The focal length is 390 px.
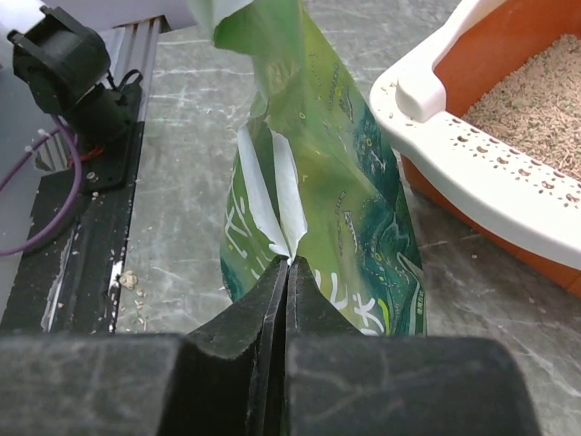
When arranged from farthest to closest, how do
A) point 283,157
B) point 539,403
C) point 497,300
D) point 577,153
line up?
1. point 577,153
2. point 497,300
3. point 539,403
4. point 283,157

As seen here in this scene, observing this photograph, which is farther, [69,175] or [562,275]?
[69,175]

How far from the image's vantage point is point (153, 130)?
0.526 metres

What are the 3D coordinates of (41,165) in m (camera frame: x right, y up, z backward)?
(-0.323, 0.068, -0.517)

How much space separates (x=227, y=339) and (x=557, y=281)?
0.317 metres

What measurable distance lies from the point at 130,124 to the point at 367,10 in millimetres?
393

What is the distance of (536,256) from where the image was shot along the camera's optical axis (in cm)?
29.7

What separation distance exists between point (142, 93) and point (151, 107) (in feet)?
0.136

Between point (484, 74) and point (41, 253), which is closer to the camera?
point (484, 74)

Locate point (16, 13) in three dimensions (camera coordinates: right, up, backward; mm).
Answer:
(-271, 202, -395)

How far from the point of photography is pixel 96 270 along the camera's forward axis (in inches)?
16.04

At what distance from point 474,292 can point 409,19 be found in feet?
1.411

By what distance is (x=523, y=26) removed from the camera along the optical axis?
0.399 metres

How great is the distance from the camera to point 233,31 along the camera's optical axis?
134mm

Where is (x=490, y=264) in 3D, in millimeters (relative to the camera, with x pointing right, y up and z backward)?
(173, -40, -333)

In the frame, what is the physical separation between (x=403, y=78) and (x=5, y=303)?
43.4 centimetres

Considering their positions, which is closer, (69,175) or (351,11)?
(69,175)

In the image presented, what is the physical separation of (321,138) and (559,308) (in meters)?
0.258

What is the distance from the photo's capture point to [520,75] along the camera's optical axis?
16.86 inches

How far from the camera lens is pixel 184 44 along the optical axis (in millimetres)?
640

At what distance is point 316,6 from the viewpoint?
63.4cm

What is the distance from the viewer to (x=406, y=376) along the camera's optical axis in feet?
0.103

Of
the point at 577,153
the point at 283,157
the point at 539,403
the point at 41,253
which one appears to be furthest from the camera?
the point at 41,253
